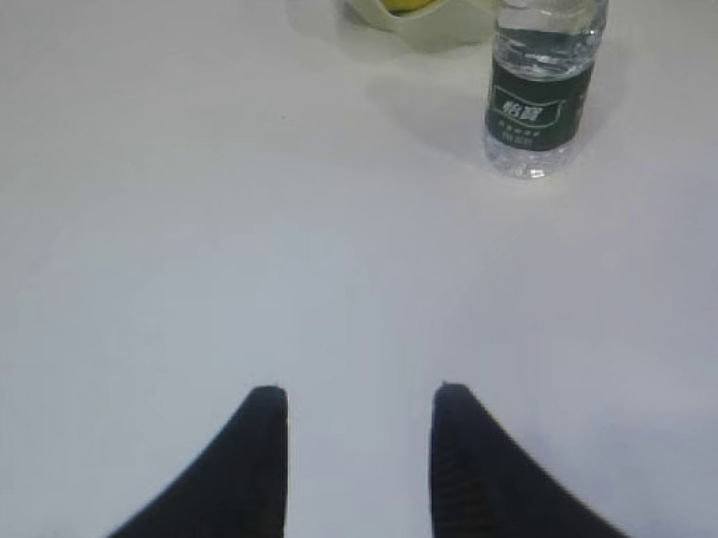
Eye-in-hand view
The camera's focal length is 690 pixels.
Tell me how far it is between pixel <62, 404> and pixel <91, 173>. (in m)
about 0.178 meters
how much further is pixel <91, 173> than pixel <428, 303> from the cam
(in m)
about 0.081 meters
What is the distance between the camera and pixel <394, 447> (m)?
about 0.350 meters
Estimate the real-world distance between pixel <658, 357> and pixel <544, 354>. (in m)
about 0.059 meters
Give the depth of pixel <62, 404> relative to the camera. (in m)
about 0.375 meters
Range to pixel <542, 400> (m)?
about 0.361 meters
